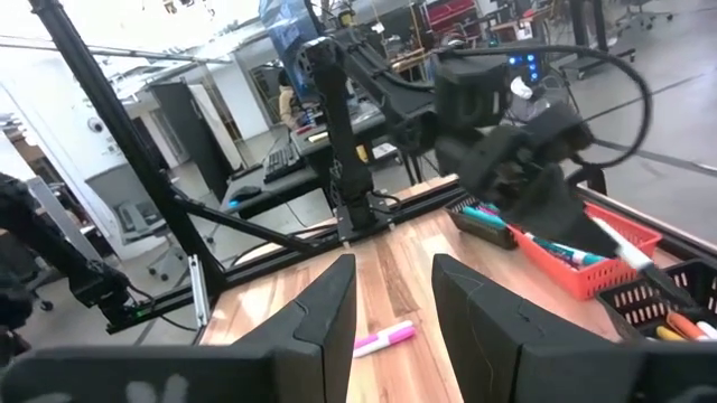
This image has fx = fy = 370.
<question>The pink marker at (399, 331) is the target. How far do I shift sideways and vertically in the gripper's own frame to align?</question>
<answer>Right by 4 centimetres, down by 28 centimetres</answer>
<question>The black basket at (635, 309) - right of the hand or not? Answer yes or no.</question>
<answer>Yes</answer>
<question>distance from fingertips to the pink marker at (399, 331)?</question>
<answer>About 42 centimetres</answer>
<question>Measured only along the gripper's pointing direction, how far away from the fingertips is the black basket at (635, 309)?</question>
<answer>About 22 centimetres</answer>
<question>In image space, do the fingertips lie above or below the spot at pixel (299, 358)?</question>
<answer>Above</answer>
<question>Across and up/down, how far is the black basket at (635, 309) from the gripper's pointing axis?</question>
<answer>Right by 28 centimetres, down by 18 centimetres</answer>
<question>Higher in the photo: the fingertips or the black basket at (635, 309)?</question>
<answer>The fingertips</answer>
